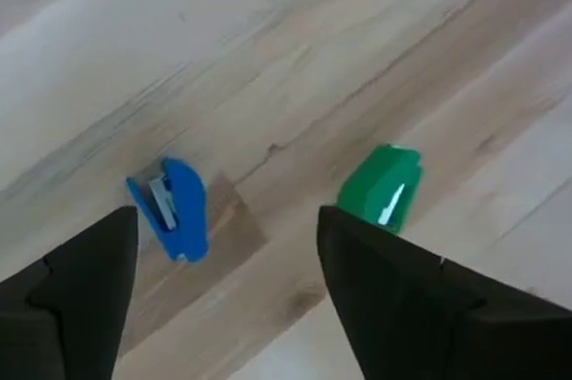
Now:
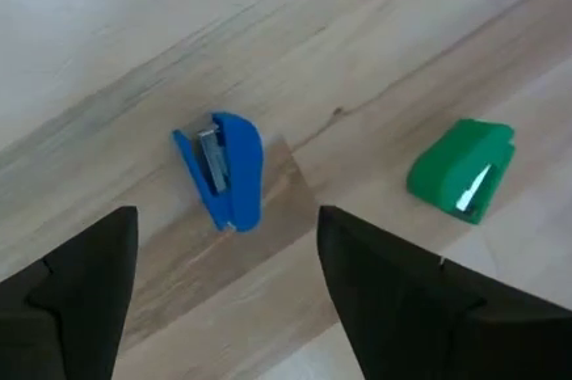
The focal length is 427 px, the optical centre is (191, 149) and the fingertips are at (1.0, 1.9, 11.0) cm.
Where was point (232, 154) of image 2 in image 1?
[178, 197]
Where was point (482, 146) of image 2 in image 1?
[395, 169]
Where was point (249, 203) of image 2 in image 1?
[197, 237]
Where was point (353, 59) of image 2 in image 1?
[283, 102]
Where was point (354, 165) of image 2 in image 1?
[291, 192]
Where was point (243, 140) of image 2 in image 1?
[186, 184]
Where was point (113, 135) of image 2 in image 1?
[74, 186]
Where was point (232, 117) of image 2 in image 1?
[176, 164]
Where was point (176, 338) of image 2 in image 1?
[146, 355]
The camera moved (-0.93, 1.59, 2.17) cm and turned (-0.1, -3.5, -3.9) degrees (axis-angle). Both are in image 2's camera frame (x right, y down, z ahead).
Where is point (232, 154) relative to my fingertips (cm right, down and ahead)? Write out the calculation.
Same point in image 1: (178, 197)
Lens distortion: small
With the camera's turn undone = (178, 197) rotated by (0.1, 3.5, 3.9) degrees = (201, 196)
Disparity in y = 196 - 154 = 42 px
Pixels from centre = 196 - 149 = 47 px
Depth = (focal length · move down - pixels from centre · move ahead) / disparity = (427 · 1.59 - 47 · 2.17) / 42 = (678.93 - 101.99) / 42 = 576.94 / 42 = 13.7 cm
Right of the camera = (x - centre x) · depth / focal length = (232 - 191) · 13.7 / 427 = 1.3 cm
Down from the camera = (y - centre y) · depth / focal length = (154 - 149) · 13.7 / 427 = 0.2 cm
From the fingertips = (right, down, depth) - fingertips = (1.3, 0.2, 13.7) - (1.0, 1.9, 11.0) = (0.3, -1.7, 2.7) cm
Would closing now pinch that exact spot? no
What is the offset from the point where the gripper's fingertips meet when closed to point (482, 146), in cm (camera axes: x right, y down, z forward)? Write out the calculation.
Same point in image 1: (395, 169)
Lens distortion: small
With the camera's turn undone = (395, 169) rotated by (0.1, 3.5, 3.9) degrees = (426, 184)
Disparity in x = 426 - 482 = -56 px
Pixels from centre = 426 - 191 = 235 px
Depth = (focal length · move right - pixels from centre · move ahead) / disparity = (427 · (-0.93) - 235 · 2.17) / (-56) = (-397.11 - 509.95) / (-56) = -907.06 / (-56) = 16.2 cm
Right of the camera ≈ 11.2 cm
Down from the camera ≈ -0.1 cm
From the fingertips = (right, down, depth) - fingertips = (11.2, -0.1, 16.2) - (1.0, 1.9, 11.0) = (10.2, -2.0, 5.2) cm
Would closing now pinch that exact spot? no
